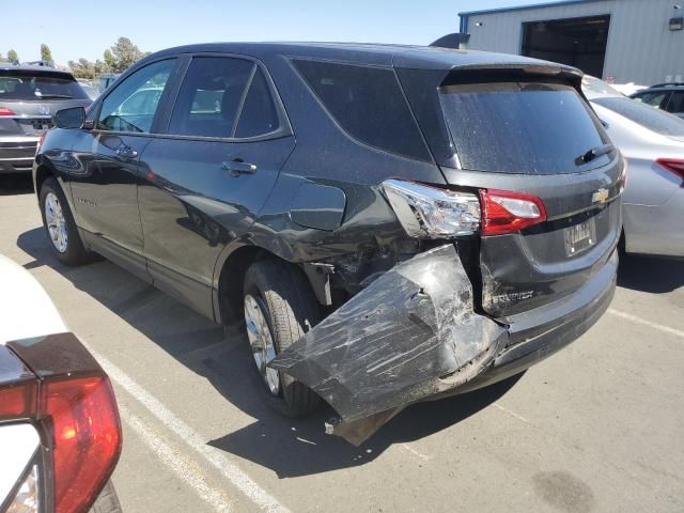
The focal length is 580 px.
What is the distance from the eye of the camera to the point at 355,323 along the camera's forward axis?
222 cm

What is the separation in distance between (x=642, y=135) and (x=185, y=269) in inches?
148

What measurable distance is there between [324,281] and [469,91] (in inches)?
40.8

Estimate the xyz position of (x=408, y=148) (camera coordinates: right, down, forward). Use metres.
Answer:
(0.27, -0.44, 2.34)

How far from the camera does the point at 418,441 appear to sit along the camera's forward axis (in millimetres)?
2873

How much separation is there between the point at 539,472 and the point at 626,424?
0.72 metres

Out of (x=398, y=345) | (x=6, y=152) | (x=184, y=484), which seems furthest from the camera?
(x=6, y=152)

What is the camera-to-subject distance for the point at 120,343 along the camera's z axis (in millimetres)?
3881

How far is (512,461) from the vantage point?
2736 millimetres

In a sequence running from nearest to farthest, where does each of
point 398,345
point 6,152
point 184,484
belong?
point 398,345 < point 184,484 < point 6,152

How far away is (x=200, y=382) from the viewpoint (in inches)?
134

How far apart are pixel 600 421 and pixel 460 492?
3.33 ft

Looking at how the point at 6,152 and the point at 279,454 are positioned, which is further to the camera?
the point at 6,152

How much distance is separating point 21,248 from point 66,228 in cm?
125

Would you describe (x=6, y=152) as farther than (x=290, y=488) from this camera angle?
Yes

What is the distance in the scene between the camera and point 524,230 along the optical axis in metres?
2.34

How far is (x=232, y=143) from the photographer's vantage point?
3.14m

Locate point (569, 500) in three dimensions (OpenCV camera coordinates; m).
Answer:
(0.97, 1.05, 2.49)

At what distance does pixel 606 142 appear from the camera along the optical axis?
10.5 ft

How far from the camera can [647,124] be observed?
16.2 feet

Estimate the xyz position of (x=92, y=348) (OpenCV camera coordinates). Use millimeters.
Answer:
(-1639, 607, 3818)

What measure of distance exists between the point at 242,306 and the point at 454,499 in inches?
62.3

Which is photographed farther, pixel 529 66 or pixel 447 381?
pixel 529 66
